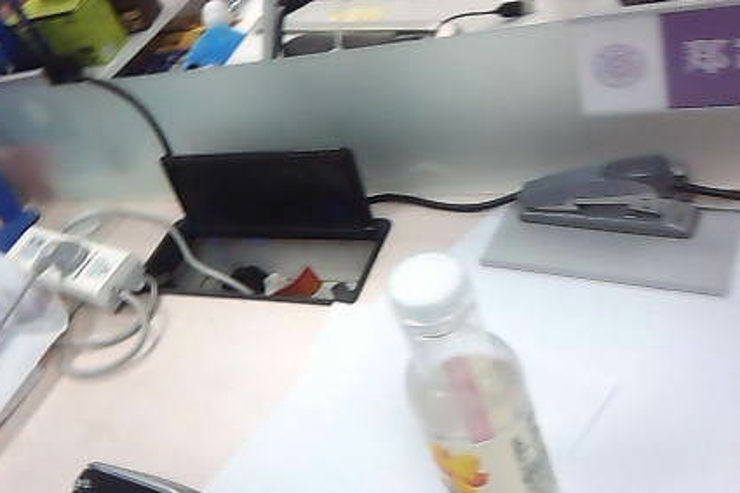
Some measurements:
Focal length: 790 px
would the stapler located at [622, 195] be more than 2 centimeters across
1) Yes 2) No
1

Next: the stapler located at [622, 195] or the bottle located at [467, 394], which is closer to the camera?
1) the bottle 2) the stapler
1

